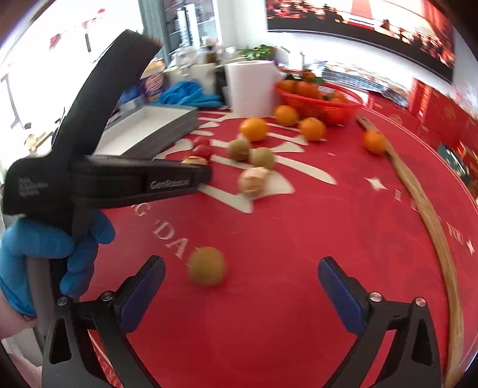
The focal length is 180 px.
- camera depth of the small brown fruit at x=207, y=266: 0.111 metres
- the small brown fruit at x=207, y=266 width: 0.027 metres
